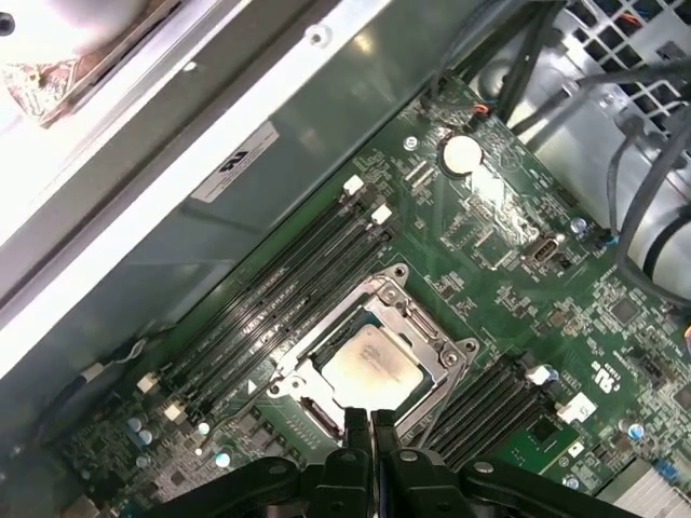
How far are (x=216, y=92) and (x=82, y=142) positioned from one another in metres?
0.23

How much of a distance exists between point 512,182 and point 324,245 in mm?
107

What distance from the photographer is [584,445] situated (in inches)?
9.14

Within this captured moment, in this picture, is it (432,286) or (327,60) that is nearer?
(327,60)

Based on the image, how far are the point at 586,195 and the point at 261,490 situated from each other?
233mm

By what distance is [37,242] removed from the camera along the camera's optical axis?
8.4 centimetres

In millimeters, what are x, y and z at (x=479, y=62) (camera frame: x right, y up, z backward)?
(78, 116, -244)

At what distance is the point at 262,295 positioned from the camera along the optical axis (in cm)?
23.3

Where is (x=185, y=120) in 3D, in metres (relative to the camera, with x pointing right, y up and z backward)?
(-0.031, 0.028, -0.083)

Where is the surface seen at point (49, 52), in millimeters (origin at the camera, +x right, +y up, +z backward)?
(-172, 124, -248)

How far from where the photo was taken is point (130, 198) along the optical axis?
0.09 m

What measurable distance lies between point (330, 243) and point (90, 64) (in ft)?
0.59

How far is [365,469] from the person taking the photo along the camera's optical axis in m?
0.10

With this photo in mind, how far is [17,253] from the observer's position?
0.275 feet

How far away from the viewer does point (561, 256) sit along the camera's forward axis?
22.8 cm

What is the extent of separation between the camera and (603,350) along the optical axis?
0.23m

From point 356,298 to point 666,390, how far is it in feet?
0.58

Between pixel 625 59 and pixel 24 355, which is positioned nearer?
pixel 24 355

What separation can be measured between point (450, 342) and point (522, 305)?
0.04 meters

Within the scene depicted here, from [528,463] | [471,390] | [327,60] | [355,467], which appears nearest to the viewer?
[327,60]

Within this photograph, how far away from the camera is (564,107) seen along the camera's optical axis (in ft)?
0.80

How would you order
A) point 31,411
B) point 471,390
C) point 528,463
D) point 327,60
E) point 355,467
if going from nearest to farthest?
1. point 327,60
2. point 355,467
3. point 31,411
4. point 528,463
5. point 471,390
